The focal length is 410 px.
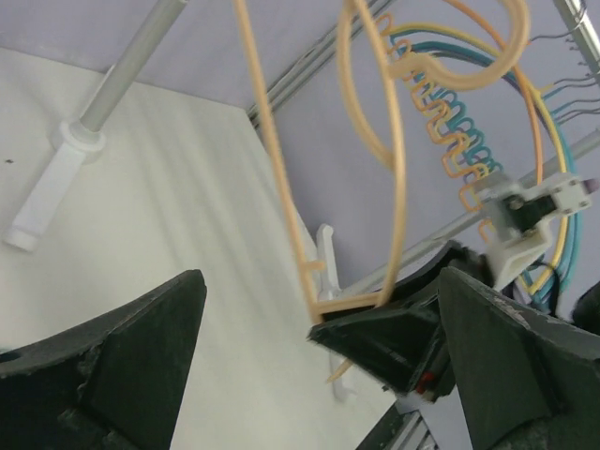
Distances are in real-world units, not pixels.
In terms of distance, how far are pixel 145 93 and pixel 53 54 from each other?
0.147 meters

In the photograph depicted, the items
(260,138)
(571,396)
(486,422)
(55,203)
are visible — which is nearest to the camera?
(571,396)

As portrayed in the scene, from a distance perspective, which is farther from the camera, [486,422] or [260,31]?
[260,31]

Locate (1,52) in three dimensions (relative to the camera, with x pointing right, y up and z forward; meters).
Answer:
(-0.384, 0.223, 0.544)

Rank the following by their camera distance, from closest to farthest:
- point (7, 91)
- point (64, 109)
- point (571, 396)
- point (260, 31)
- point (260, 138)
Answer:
1. point (571, 396)
2. point (7, 91)
3. point (64, 109)
4. point (260, 31)
5. point (260, 138)

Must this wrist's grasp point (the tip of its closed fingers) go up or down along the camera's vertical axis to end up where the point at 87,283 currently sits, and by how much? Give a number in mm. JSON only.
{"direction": "down", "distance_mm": 46}

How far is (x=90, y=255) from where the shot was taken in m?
0.484

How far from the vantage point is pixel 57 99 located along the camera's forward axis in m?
0.568

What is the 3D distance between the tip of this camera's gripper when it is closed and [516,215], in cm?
15.0

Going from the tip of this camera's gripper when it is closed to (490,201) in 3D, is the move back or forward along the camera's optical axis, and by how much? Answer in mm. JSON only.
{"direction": "forward", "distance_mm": 95}

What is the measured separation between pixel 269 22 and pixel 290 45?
0.090 m

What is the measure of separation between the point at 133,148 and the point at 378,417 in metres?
0.603

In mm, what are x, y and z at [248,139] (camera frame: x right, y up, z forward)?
(-108, 184, 876)

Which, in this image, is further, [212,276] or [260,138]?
[260,138]

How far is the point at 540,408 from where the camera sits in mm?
76

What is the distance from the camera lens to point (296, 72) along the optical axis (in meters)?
0.870

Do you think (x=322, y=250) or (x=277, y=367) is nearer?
(x=277, y=367)

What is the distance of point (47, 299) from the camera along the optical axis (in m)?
0.427

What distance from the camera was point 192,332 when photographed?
0.136 meters

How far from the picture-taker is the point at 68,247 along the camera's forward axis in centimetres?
47.0

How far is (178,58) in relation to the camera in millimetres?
711

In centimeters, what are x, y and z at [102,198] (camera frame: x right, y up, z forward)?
(-25.3, 3.5, 53.8)

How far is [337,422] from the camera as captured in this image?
62.7 centimetres

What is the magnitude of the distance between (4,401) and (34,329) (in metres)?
0.413

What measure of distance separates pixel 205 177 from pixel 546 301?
54.2 centimetres

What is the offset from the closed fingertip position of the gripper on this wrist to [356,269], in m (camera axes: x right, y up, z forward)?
(0.114, -0.075, 0.706)

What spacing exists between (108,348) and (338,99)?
828 millimetres
